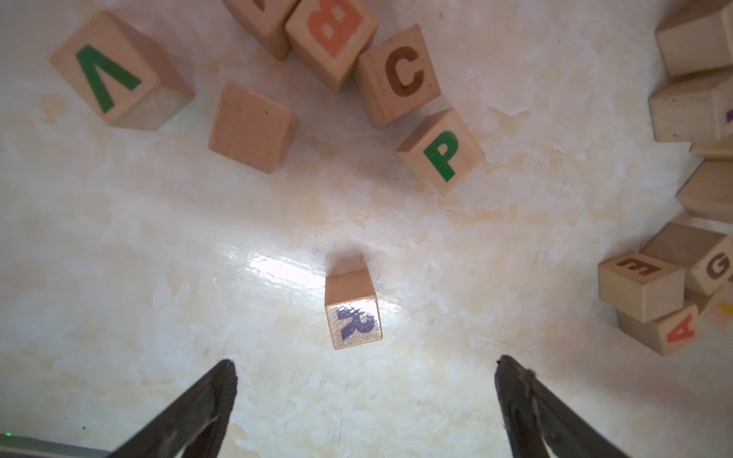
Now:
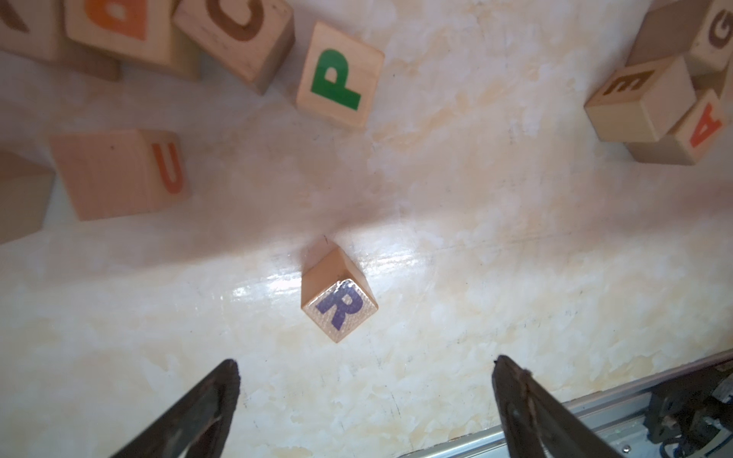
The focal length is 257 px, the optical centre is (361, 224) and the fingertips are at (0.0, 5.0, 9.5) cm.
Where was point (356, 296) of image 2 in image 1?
[371, 319]
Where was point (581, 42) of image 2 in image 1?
[615, 217]
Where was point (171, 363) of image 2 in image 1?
[181, 291]
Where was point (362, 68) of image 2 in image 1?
[465, 156]
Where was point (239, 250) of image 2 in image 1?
[291, 230]
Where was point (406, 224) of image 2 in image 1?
[427, 281]
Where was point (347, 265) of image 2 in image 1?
[374, 290]
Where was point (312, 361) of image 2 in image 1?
[294, 353]
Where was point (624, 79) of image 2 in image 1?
[636, 262]
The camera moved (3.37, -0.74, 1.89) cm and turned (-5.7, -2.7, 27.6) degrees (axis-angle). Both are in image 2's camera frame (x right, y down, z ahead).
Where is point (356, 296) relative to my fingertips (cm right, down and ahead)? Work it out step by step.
In image 1: (371, 319)
Lens distortion: small
Without the rotation = (371, 319) rotated by (5.7, 2.7, -27.6) degrees = (418, 275)
Parallax in x = 418 − 356 = 62 px
Pixels from centre = 418 − 361 = 57 px
Depth = (focal length × move right − pixels from centre × move ahead) / parallax = (257 × 3.37 − 57 × 1.89) / 62 = (866.09 − 107.73) / 62 = 758.36 / 62 = 12.2 cm
Right of the camera ≈ -0.2 cm
Down from the camera ≈ 3.2 cm
Offset = (right, down, depth) − fingertips = (-0.2, 3.2, 12.2) − (0.0, 5.0, 9.5) = (-0.2, -1.8, 2.7) cm
Between the fingers? no
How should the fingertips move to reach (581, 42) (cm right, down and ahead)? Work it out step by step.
In image 1: (615, 217)
Lens distortion: small
Without the rotation = (615, 217) rotated by (5.7, 2.7, -27.6) degrees = (607, 61)
Parallax in x = 607 − 581 = 26 px
Pixels from centre = 607 − 361 = 246 px
Depth = (focal length × move right − pixels from centre × move ahead) / parallax = (257 × 3.37 − 246 × 1.89) / 26 = (866.09 − 464.94) / 26 = 401.15 / 26 = 15.4 cm
Right of the camera ≈ 13.3 cm
Down from the camera ≈ -10.3 cm
Offset = (right, down, depth) − fingertips = (13.3, -10.3, 15.4) − (0.0, 5.0, 9.5) = (13.3, -15.3, 5.9) cm
Between the fingers? no
